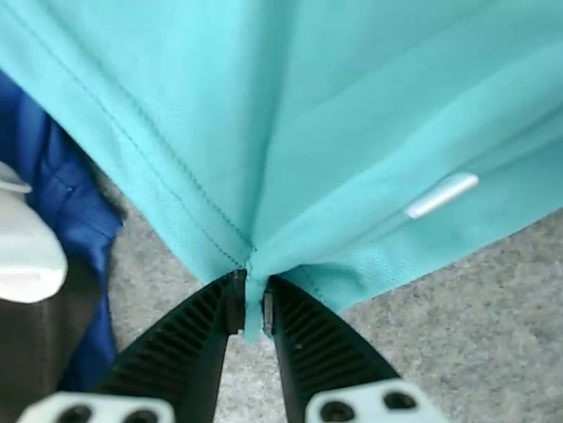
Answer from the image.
Query: Using depth, how far is the point at [226, 153] from the point at [351, 48]?
Result: 0.044m
Query: Tell me the distance from the viewpoint to the point at [148, 346].
Result: 0.091m
Query: From this vantage point, how far off is the point at [181, 280]?
Result: 0.137m
